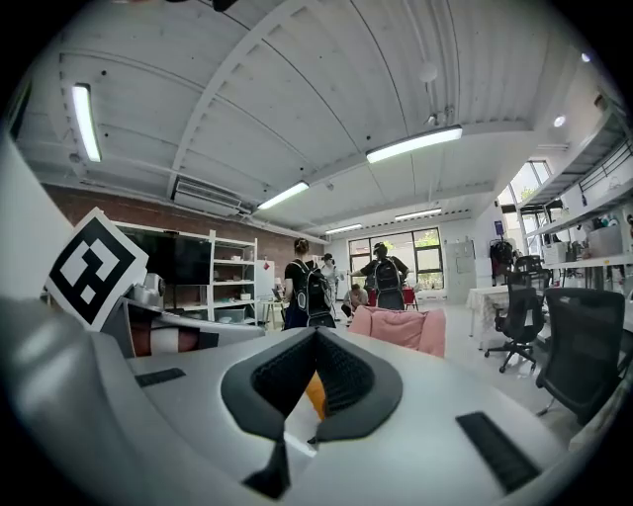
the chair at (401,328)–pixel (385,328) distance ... 11cm
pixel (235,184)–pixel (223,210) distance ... 68cm
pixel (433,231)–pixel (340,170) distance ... 417cm
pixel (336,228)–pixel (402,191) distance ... 218cm
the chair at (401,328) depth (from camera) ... 85cm
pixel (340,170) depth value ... 206cm
